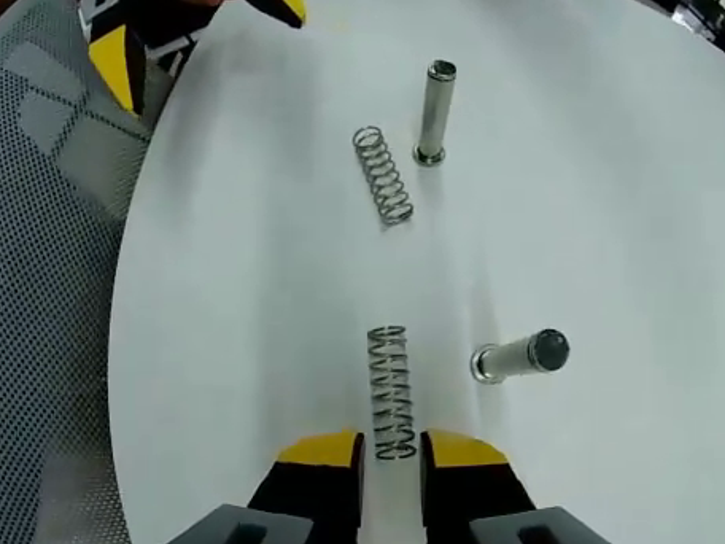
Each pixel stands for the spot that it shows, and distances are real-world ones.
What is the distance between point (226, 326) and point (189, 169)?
102 millimetres

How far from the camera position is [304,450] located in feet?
0.295

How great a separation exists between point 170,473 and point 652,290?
0.264 metres

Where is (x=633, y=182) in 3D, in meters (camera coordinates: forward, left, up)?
(0.156, -0.169, 0.060)

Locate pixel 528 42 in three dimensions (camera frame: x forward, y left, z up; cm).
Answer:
(20.8, -13.5, 19.5)

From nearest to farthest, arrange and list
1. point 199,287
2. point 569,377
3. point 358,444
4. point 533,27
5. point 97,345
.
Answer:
1. point 358,444
2. point 569,377
3. point 199,287
4. point 97,345
5. point 533,27

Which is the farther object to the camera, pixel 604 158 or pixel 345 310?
pixel 604 158

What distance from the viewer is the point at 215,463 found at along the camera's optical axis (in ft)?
0.396

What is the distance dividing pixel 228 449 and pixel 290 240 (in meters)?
0.099

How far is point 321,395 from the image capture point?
12.9 cm

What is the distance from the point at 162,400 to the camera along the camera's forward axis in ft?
0.433

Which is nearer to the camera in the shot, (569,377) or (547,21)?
(569,377)

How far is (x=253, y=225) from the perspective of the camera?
159mm

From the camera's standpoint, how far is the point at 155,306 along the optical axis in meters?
0.148

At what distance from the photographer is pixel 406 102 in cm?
18.1

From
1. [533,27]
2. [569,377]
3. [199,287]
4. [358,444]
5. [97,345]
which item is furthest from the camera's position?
[533,27]

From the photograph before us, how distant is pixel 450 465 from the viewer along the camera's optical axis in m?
0.080

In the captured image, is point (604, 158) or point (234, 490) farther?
point (604, 158)

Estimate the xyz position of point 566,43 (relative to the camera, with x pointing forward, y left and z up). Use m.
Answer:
(0.210, -0.180, 0.210)

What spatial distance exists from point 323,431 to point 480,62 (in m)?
0.245

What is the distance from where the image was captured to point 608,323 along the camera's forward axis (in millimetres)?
129

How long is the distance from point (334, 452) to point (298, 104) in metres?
0.187

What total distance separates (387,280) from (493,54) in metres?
0.194
